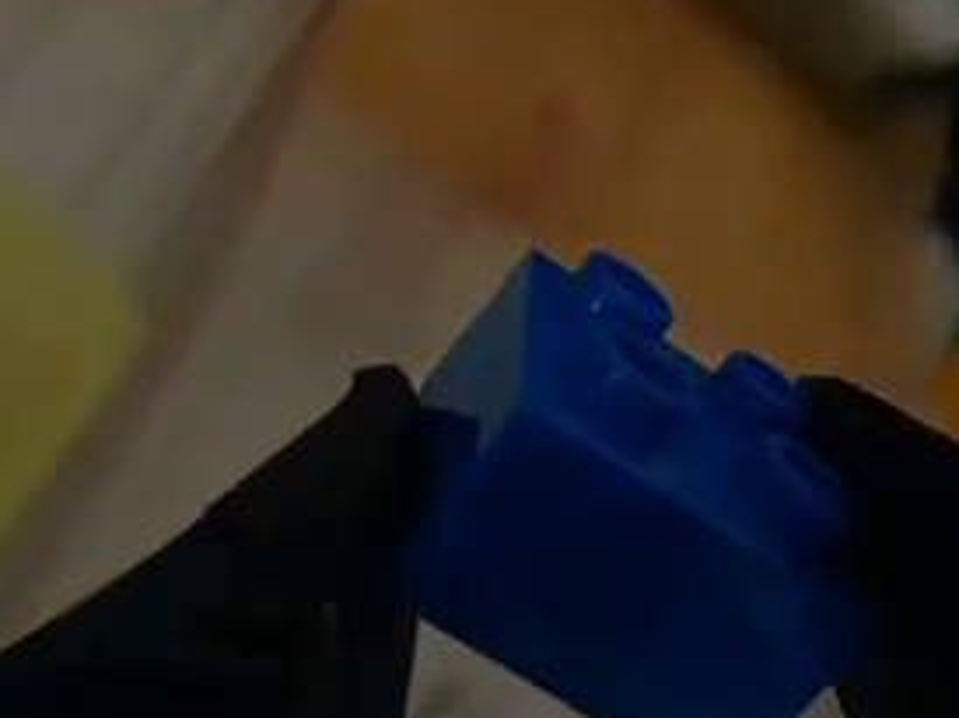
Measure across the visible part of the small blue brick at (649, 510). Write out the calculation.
True size ≈ 3.3 cm
Opposite edges: (530, 679), (756, 359)
Size in pixels = √((756 - 530)² + (679 - 359)²) = 392 px
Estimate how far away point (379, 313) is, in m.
0.385
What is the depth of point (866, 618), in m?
0.084
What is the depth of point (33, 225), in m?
0.327
